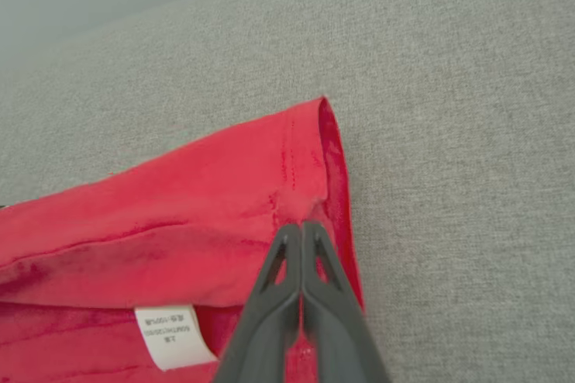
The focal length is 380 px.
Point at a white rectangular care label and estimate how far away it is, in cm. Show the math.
Pixel: (167, 322)
Opposite edges: (163, 307), (186, 365)
Apparent span = sqrt((186 - 163)^2 + (365 - 307)^2) = 62 px
Real span ≈ 2.6 cm
Depth = focal length * real span / apparent span = 380 * 2.6 / 62 = 15.9 cm
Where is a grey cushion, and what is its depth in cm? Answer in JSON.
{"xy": [543, 63], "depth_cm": 18.0}
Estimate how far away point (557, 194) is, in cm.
15.0
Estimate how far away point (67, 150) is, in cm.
26.9
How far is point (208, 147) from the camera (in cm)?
17.0
